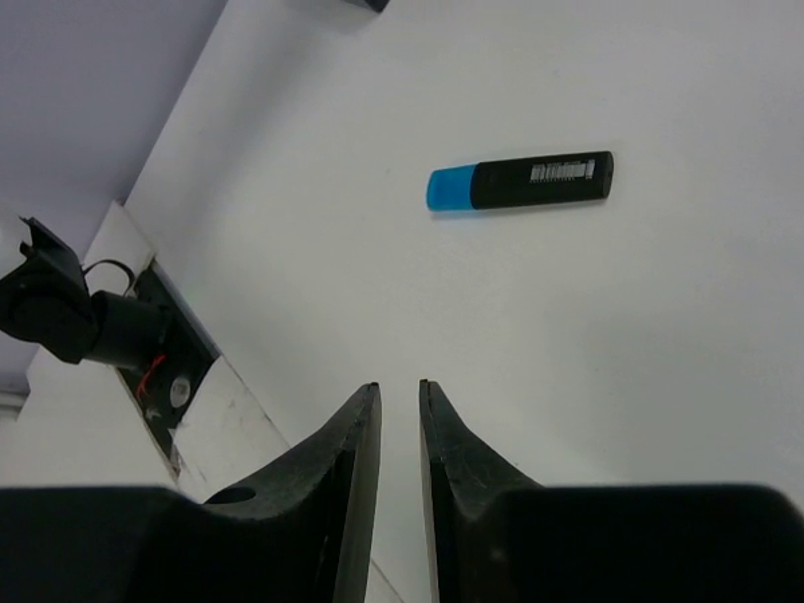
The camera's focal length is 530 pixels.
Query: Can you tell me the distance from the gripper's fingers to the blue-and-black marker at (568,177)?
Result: 0.165 meters
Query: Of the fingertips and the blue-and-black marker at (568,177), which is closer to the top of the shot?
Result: the blue-and-black marker at (568,177)
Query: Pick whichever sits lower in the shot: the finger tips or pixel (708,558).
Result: pixel (708,558)
